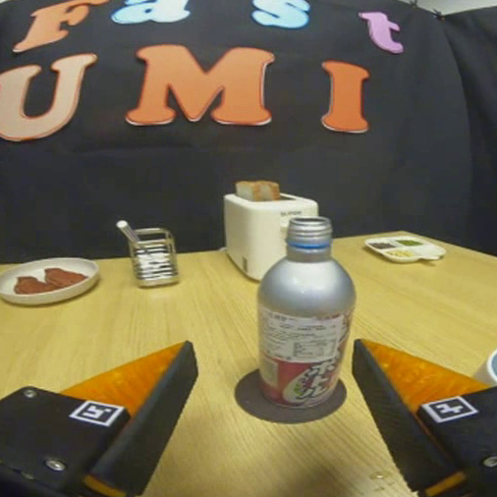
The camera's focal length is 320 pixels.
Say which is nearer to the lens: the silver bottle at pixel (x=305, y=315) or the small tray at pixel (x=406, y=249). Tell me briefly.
the silver bottle

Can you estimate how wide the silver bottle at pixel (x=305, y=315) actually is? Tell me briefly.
Something like 6.1cm.

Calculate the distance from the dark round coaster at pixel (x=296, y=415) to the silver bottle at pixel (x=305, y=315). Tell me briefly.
Roughly 11.4cm in a straight line.

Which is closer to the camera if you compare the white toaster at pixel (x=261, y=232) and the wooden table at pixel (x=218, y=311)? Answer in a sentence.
The wooden table is nearer.

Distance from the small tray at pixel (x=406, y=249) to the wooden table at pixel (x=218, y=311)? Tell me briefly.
About 42.0cm.

